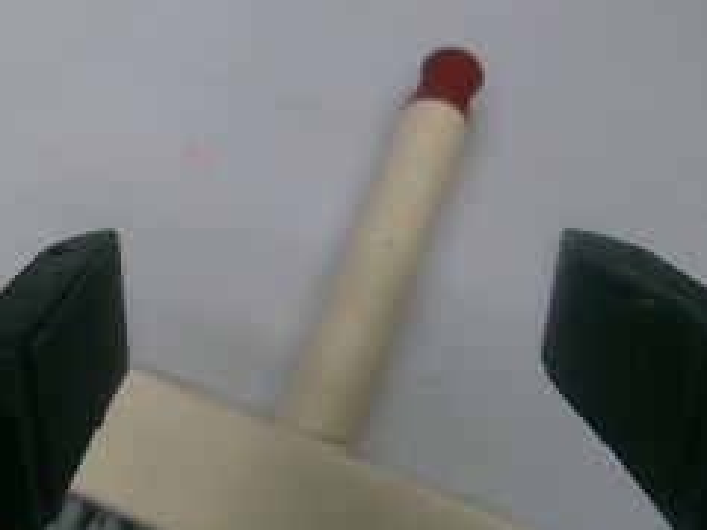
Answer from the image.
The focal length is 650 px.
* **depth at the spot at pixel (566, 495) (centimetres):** 17.4
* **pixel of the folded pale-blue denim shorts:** No folded pale-blue denim shorts in view
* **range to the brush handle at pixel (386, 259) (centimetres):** 19.8
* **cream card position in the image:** Cream card not found
